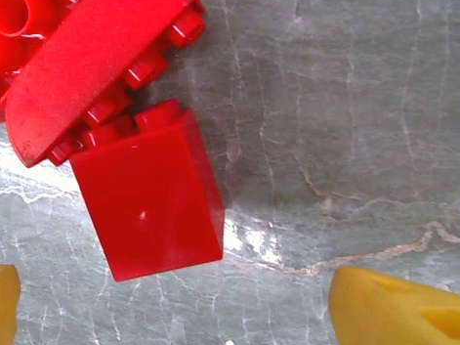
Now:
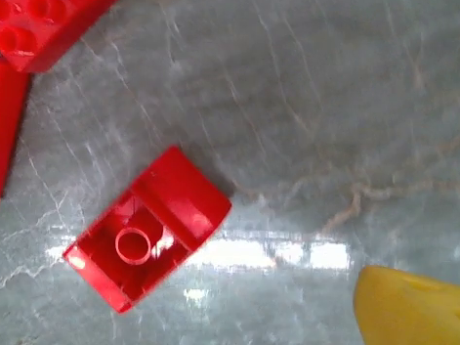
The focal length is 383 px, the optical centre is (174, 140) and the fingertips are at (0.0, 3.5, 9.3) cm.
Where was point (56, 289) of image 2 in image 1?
[50, 224]
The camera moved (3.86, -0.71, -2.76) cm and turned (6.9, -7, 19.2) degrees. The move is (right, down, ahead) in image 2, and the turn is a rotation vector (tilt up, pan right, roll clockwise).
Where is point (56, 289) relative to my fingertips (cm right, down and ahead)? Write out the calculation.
Same point in image 1: (50, 224)
Lens distortion: small
Corrected for the turn = (50, 224) rotated by (-6.9, 7, -19.2) degrees = (138, 300)
Parallax in x = 138 - 56 = 82 px
Pixels from centre = 138 - 174 = -36 px
Depth = (focal length * move right - pixels from centre * move ahead) / parallax = (383 * 3.86 - (-36) * (-2.76)) / 82 = (1478.38 - 99.36) / 82 = 1379.02 / 82 = 16.8 cm
Right of the camera = (x - centre x) * depth / focal length = (56 - 174) * 16.8 / 383 = -5.2 cm
Down from the camera = (y - centre y) * depth / focal length = (289 - 140) * 16.8 / 383 = 6.5 cm
From the fingertips = (right, down, depth) - fingertips = (-5.2, 6.5, 16.8) - (0.0, 3.5, 9.3) = (-5.2, 3.0, 7.5) cm
Between the fingers? no
